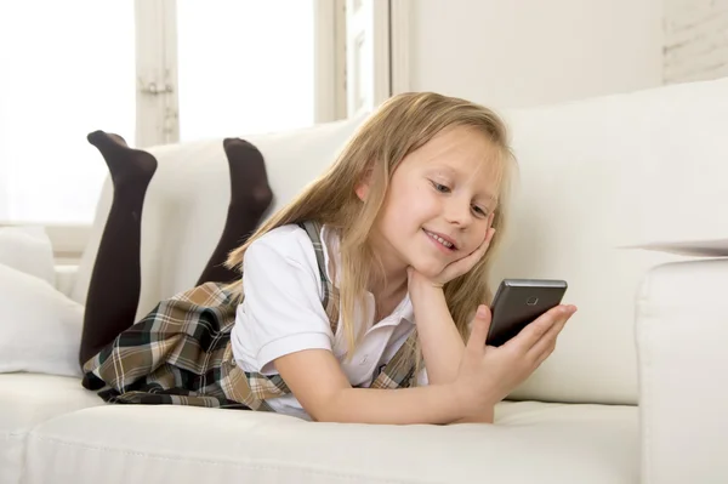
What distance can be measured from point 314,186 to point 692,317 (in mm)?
831

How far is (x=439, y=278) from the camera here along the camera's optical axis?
1397mm

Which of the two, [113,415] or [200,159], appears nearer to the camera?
[113,415]

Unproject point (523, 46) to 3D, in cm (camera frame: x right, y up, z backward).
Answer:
(64, 79, -371)

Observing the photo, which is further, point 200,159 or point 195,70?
point 195,70

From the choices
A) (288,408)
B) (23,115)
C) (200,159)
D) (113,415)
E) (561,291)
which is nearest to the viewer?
(561,291)

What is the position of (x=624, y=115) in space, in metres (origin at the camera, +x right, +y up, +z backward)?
(0.42, 0.20, -1.49)

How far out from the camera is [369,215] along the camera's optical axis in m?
1.38

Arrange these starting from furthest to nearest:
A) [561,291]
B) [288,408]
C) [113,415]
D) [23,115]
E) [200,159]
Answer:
[23,115] → [200,159] → [288,408] → [113,415] → [561,291]

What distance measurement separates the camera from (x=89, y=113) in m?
3.65

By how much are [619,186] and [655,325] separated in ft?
2.35

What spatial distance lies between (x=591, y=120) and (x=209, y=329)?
794mm

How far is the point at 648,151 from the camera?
143 centimetres

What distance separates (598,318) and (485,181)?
0.28 meters

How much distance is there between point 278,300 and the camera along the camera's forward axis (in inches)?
51.9

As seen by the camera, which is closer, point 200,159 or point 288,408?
point 288,408

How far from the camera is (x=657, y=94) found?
1489mm

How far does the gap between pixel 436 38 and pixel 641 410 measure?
3.09 m

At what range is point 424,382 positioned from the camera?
4.81 feet

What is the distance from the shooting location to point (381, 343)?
4.71ft

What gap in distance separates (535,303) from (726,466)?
1.09 ft

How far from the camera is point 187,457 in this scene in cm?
106

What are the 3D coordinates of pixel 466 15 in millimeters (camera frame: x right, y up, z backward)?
(411, 909, -3686)
